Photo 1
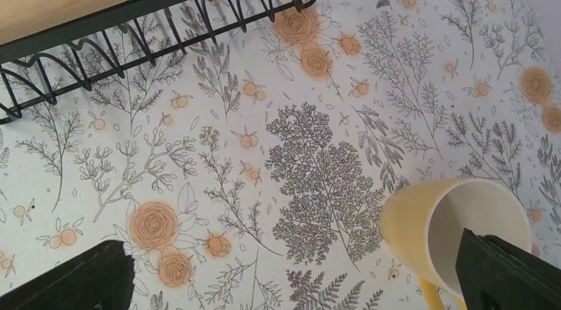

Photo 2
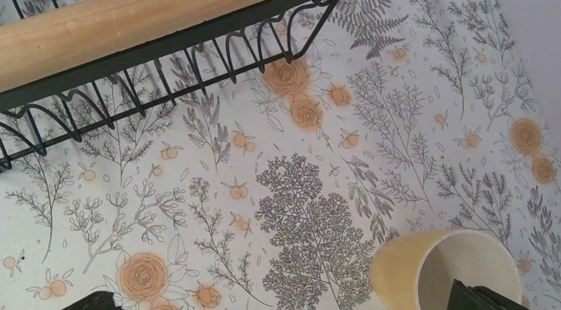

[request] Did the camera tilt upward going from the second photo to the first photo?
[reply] No.
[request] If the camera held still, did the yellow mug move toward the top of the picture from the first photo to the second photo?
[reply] No.
